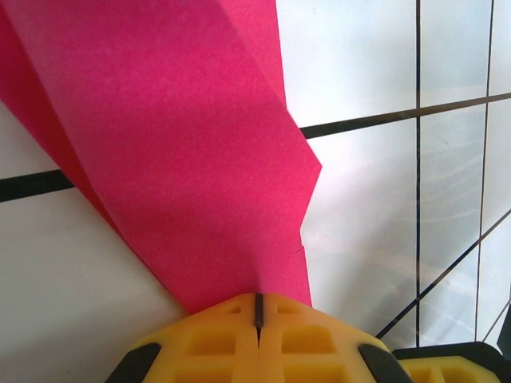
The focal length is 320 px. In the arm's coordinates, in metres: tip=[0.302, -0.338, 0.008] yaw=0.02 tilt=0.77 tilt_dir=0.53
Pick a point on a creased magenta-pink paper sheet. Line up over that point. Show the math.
Creased magenta-pink paper sheet: pixel (152, 99)
Where the gripper would land: (252, 304)
Offset right in the picture ≈ -0.031 m
Offset up in the picture ≈ 0.057 m
Picture right, in the arm's axes = (cos(yaw), sin(yaw)) = (cos(0.02), sin(0.02)) = (1.000, 0.020)
Picture up, in the arm's axes = (-sin(yaw), cos(yaw)) = (-0.020, 1.000)
Move = offset right * picture right + offset up * picture up = -0.031 * (1.000, 0.020) + 0.057 * (-0.020, 1.000) = (-0.032, 0.056) m
Target = tip + move = (0.302, -0.338) + (-0.032, 0.056) = (0.270, -0.282) m
Length of the move = sqrt((-0.032)^2 + 0.056^2) = 0.064 m
Lined up already (within 0.02 m)? 0.064 >= 0.02, so no
